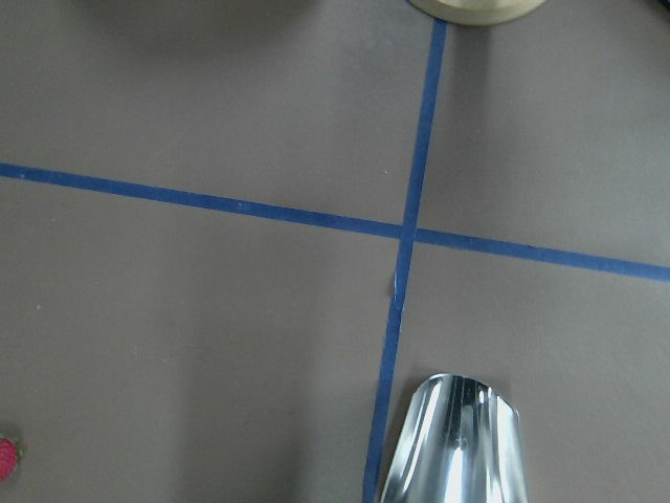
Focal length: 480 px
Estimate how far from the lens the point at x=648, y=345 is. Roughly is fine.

about 13 in

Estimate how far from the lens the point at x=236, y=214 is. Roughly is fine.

about 14 in

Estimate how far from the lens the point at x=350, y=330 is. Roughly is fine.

about 14 in

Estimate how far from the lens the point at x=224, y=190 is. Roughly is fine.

about 14 in

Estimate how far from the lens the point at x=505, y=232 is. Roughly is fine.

about 14 in

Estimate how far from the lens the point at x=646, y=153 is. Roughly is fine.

about 14 in

